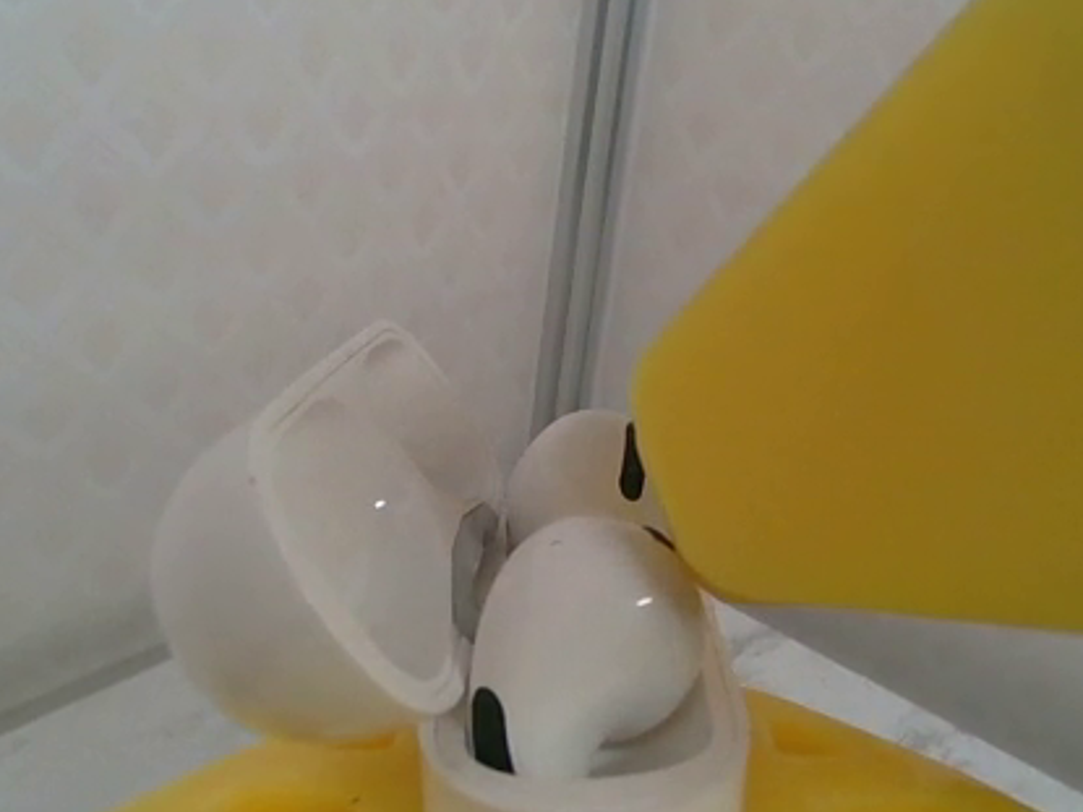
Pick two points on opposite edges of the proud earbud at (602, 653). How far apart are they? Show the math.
Physical size ≈ 1.4 cm
Edge pixels: (479, 633), (698, 669)
Size in the image = √((698 − 479)² + (669 − 633)²) = 222 px
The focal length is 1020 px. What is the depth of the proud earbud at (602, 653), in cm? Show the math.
Distance = focal length × physical size / size in the image = 1020 × 1.4 / 222 = 6.4 cm
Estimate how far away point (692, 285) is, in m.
0.760
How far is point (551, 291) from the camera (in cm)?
80.4
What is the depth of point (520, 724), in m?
0.061
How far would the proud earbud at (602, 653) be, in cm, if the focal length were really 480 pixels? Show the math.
Distance = focal length × physical size / size in the image = 480 × 1.4 / 222 = 3.0 cm
